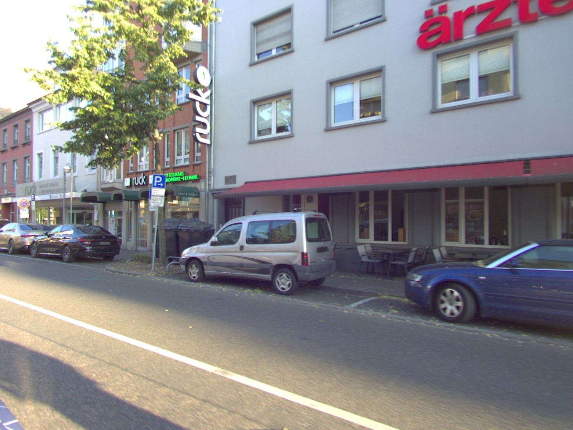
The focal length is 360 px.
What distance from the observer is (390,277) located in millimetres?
9806

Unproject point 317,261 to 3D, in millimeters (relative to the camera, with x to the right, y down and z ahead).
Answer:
(657, 967, 7792)

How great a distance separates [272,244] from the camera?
7.82 metres

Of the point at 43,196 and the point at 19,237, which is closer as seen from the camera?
the point at 19,237

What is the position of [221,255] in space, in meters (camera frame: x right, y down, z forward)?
(-1.57, 0.94, 8.51)

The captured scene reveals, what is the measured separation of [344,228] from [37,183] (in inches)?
821

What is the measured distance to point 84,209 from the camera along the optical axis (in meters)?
22.6

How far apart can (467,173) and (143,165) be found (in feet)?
48.8

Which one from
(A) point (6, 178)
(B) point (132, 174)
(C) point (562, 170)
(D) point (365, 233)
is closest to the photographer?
(C) point (562, 170)

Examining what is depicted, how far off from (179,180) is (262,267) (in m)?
9.67

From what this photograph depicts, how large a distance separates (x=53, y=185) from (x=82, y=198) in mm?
3852

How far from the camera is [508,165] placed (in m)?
8.91

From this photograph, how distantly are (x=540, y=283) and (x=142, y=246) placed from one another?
17.4 m

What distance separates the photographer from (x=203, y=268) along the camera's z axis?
8.88 m

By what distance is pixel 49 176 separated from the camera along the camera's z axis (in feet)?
78.1

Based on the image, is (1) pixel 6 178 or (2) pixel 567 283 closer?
(2) pixel 567 283

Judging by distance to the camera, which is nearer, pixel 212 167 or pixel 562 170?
pixel 562 170

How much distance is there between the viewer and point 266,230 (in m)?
9.11

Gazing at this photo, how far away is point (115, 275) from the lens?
10.1 metres

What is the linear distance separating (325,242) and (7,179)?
31266 millimetres

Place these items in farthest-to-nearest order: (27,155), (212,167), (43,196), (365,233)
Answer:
1. (27,155)
2. (43,196)
3. (212,167)
4. (365,233)

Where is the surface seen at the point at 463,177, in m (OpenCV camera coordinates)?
(3.97, -0.82, 8.28)

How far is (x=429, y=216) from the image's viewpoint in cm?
1039
